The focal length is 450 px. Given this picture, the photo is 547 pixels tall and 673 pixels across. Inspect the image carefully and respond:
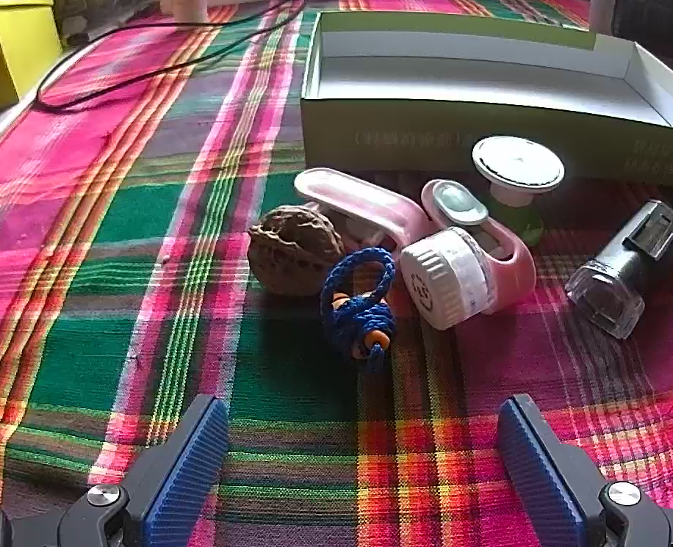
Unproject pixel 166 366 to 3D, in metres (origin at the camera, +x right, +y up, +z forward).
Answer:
(-0.054, -0.029, 0.134)

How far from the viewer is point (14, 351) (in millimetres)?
138

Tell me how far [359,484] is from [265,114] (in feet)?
0.651

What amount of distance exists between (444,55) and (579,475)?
286 mm

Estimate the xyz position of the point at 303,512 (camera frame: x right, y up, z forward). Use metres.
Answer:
(-0.009, -0.060, 0.103)

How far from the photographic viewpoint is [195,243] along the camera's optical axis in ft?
0.564

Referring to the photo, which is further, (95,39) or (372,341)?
(95,39)

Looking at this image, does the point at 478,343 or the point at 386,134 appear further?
the point at 386,134

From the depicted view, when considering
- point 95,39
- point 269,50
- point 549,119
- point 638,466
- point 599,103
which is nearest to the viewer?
point 638,466

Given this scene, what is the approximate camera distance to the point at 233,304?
150 millimetres

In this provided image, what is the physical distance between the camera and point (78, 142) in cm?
23.9

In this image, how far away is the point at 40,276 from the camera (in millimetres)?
164

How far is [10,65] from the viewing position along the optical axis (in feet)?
0.956

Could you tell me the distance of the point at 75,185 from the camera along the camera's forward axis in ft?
0.680

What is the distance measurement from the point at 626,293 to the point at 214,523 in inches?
5.39

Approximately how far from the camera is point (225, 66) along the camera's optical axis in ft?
0.967

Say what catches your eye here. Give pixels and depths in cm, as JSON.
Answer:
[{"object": "open green cardboard box", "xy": [510, 117], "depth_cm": 16.8}]

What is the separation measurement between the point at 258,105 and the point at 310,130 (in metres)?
0.086
